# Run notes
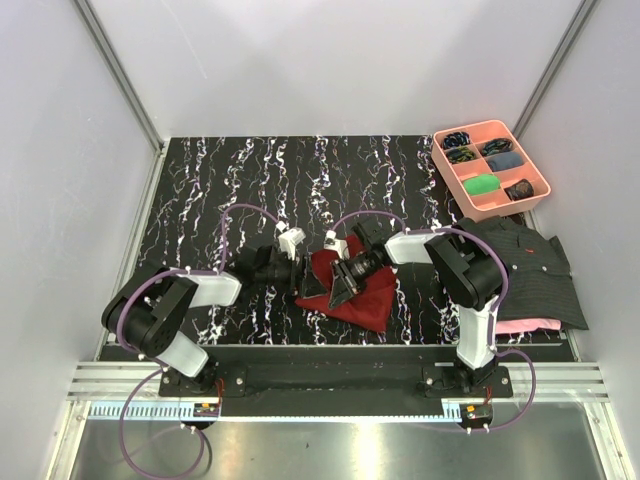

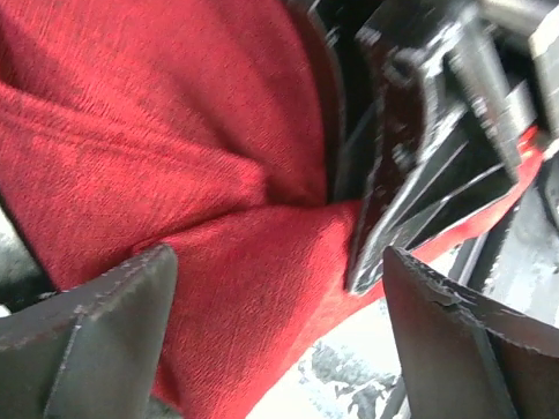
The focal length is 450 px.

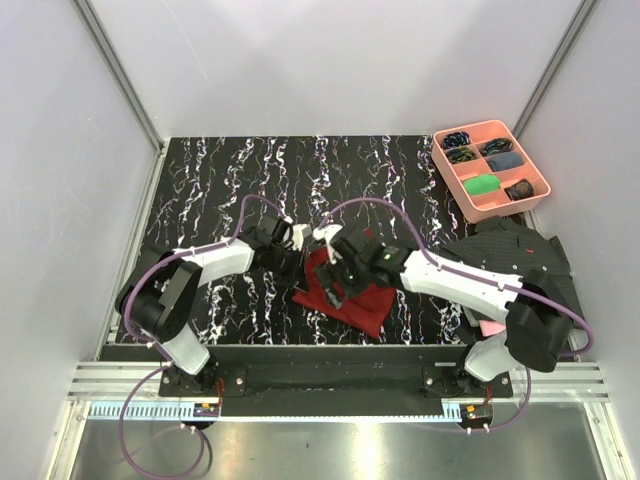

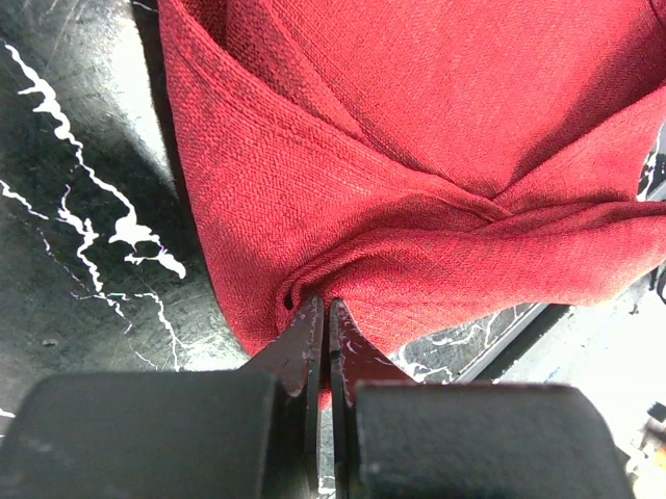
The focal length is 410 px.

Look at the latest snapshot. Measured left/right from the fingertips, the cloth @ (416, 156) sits 33 millimetres to the right.
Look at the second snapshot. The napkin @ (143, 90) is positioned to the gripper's left.
